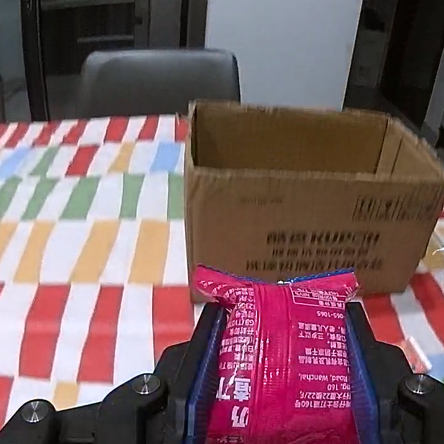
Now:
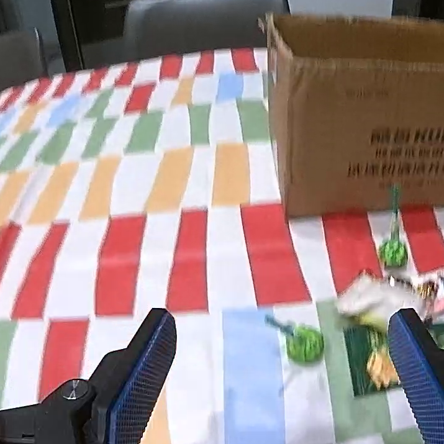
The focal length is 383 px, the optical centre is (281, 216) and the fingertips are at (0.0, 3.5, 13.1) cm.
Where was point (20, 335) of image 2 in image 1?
out of view
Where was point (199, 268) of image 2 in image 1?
[109, 342]
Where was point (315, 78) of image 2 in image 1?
[211, 185]
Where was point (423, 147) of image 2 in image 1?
[320, 247]
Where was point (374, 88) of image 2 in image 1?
[268, 195]
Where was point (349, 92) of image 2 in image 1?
[244, 199]
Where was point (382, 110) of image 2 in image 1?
[277, 214]
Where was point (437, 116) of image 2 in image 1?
[334, 220]
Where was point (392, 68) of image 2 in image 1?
[286, 177]
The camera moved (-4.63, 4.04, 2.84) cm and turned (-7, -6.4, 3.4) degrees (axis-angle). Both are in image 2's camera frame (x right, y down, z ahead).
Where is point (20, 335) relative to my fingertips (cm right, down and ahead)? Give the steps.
Same point in image 1: out of view, so can't triangulate
Depth ≈ 24.8 cm
Right of the camera ≈ -21.3 cm
Down from the camera ≈ 9.7 cm
Offset = (right, down, depth) - fingertips = (-21.3, 9.7, 24.8) - (0.0, 3.5, 13.1) = (-21.3, 6.2, 11.7) cm
Between the fingers? no
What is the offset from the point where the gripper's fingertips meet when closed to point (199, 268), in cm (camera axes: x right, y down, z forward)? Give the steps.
Same point in image 1: (109, 342)
Lens distortion: too large to triangulate
Depth ≈ 30.5 cm
Right of the camera ≈ -6.7 cm
Down from the camera ≈ 4.2 cm
Offset = (right, down, depth) - fingertips = (-6.7, 4.2, 30.5) - (0.0, 3.5, 13.1) = (-6.7, 0.7, 17.4) cm
Between the fingers? no
